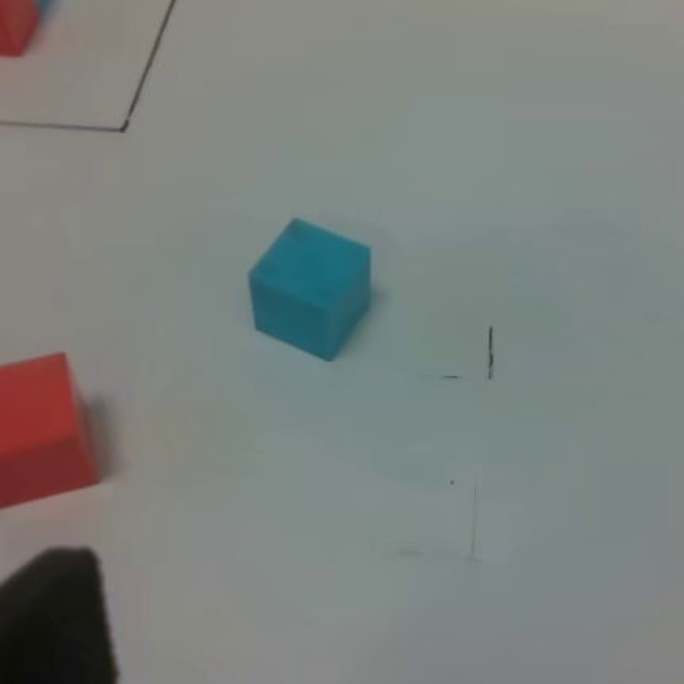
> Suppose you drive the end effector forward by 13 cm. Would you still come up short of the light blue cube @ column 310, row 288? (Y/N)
Y
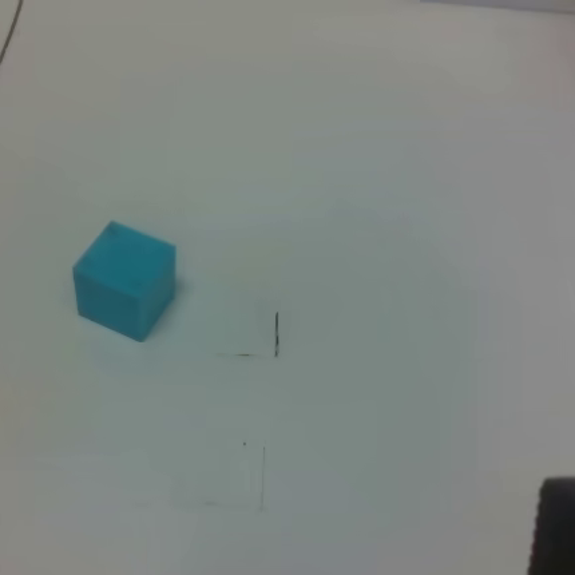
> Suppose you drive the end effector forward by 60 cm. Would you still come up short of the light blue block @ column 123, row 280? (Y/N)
N
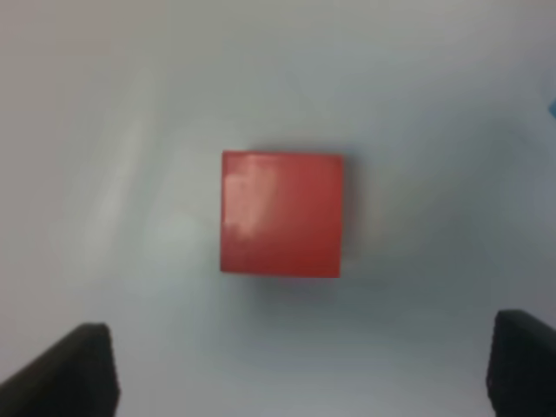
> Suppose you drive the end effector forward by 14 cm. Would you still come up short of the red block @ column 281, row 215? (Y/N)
N
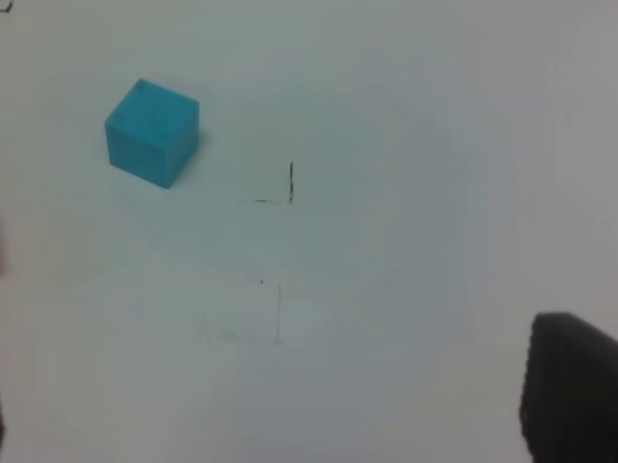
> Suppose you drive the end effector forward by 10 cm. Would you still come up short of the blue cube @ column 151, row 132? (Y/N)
Y
